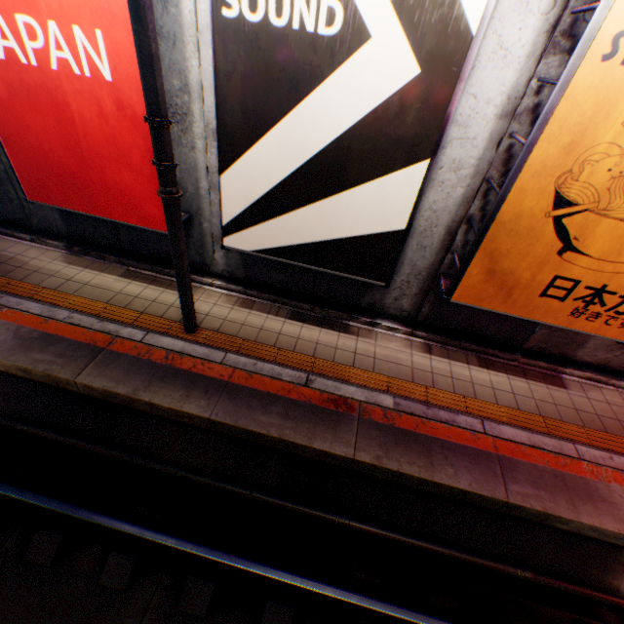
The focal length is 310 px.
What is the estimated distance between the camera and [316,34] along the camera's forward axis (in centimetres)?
316

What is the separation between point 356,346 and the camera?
5621 mm

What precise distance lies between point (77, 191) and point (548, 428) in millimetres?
8264

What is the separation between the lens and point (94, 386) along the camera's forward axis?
4.39 meters

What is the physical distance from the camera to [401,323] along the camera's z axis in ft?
19.8

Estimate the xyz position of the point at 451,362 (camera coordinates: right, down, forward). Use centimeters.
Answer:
(254, 91, 566)

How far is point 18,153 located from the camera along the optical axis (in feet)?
15.5

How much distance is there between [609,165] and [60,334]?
298 inches

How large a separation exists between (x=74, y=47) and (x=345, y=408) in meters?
5.71

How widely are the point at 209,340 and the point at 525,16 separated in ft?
18.6

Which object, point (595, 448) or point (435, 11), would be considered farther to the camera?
point (595, 448)

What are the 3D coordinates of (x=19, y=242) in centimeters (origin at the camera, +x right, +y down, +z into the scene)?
(-612, -146, 654)

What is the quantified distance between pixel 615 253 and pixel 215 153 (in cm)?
557

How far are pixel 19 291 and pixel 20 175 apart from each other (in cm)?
195

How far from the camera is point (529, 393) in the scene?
5.36m

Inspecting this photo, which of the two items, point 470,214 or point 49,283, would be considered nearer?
point 470,214

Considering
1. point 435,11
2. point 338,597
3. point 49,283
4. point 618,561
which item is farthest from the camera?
point 49,283

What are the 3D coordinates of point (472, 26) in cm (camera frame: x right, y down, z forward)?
(149, -264, 289)

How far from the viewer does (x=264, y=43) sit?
3.29m

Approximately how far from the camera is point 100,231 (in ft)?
20.4

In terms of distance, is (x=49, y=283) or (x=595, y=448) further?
(x=49, y=283)

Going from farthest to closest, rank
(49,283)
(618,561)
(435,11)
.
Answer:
1. (49,283)
2. (618,561)
3. (435,11)

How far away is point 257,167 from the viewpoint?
4102 mm
